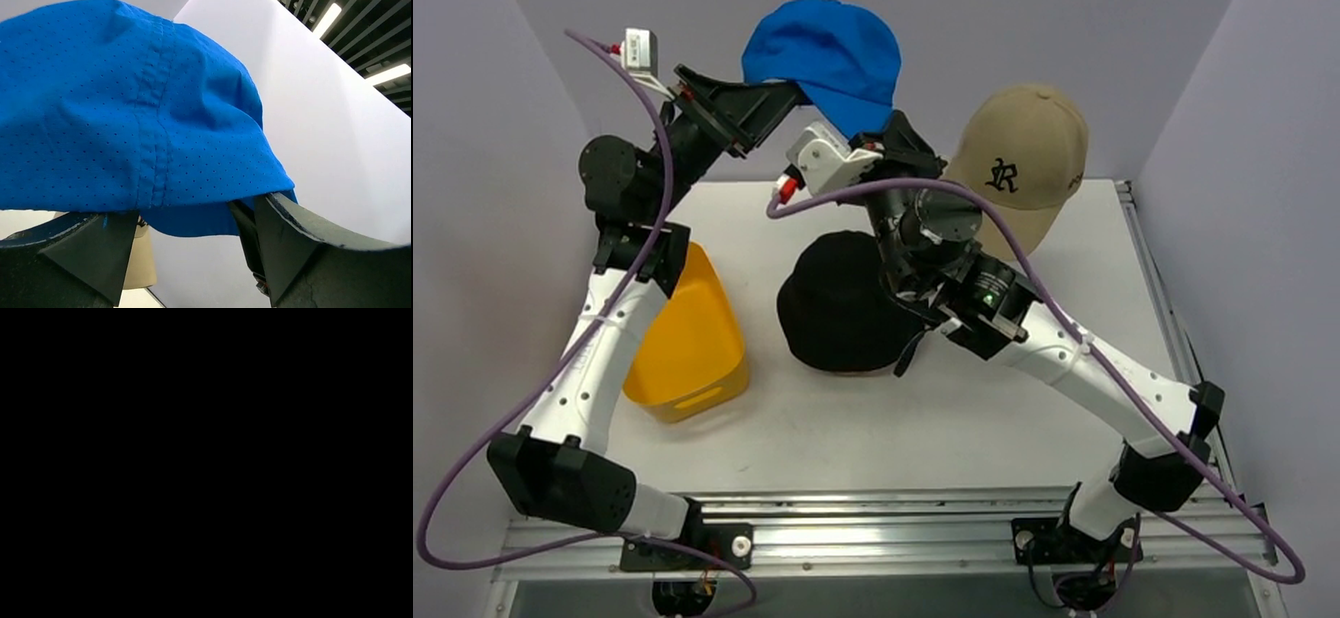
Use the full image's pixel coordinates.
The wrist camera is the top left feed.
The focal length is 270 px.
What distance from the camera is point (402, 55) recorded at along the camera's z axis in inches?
99.56

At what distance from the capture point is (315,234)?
0.245ft

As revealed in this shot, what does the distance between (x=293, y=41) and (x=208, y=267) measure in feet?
2.479

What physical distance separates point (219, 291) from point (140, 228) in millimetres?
590

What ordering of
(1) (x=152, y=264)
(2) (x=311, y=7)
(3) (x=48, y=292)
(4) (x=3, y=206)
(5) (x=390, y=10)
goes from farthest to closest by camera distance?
(2) (x=311, y=7), (5) (x=390, y=10), (1) (x=152, y=264), (4) (x=3, y=206), (3) (x=48, y=292)

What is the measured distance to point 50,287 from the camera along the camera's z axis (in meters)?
0.065

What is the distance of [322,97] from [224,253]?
1.879 feet

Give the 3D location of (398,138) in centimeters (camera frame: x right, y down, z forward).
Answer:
(55.4, -4.5, 76.0)

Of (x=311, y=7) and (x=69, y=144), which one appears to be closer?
(x=69, y=144)

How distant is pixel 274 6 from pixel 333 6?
7.706ft

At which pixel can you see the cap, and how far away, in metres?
(126,116), 0.106 metres

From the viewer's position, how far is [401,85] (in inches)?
114.04

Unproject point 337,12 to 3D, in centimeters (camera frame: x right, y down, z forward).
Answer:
(130.6, -140.7, 263.1)

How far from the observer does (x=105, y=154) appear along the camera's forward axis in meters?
0.098

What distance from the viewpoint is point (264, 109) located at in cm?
81.3

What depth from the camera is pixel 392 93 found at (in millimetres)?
3164

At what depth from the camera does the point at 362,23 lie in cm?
254.0

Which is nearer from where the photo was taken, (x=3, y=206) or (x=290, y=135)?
(x=3, y=206)
